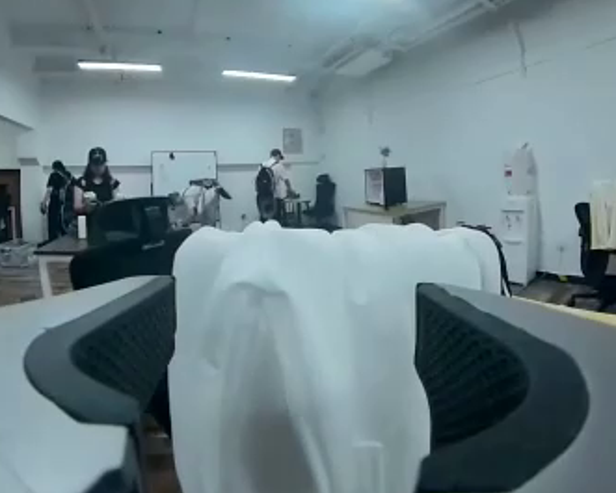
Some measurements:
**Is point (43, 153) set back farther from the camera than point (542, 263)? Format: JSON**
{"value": true}

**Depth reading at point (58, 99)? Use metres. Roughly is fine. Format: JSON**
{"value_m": 3.8}

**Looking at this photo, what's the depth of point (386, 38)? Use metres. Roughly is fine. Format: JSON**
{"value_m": 3.1}

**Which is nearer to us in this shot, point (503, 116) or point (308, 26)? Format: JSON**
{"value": "point (503, 116)"}

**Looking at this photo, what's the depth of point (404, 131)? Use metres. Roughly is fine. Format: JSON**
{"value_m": 4.0}

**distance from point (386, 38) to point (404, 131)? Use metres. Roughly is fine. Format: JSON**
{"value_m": 1.5}

